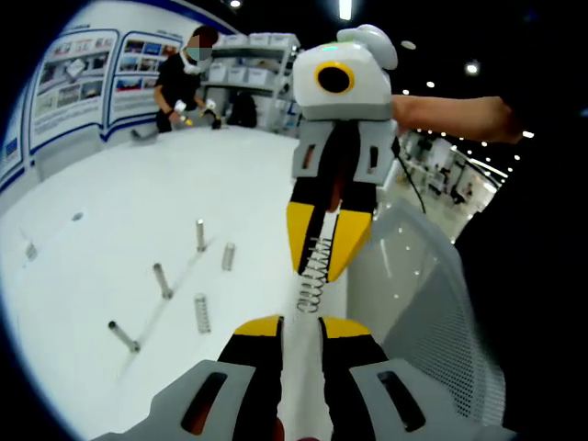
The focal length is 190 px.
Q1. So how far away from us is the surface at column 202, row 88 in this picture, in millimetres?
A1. about 2149 mm

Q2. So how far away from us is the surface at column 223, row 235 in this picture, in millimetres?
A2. about 343 mm

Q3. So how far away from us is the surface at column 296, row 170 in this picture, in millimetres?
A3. about 146 mm

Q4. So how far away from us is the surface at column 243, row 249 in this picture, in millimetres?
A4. about 327 mm

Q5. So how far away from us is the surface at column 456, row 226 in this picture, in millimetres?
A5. about 3381 mm

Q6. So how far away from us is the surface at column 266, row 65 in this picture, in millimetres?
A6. about 2701 mm

